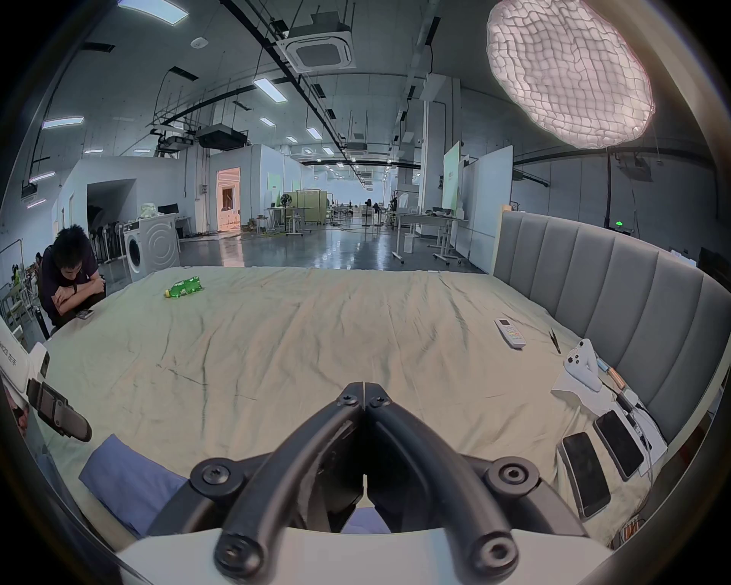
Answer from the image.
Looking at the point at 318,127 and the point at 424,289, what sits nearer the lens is the point at 424,289.
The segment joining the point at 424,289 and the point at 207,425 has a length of 0.8 m.
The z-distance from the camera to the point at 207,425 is 0.2 m.
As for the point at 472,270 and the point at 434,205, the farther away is the point at 434,205.
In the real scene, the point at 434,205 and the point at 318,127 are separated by 4.7 m, point to point.
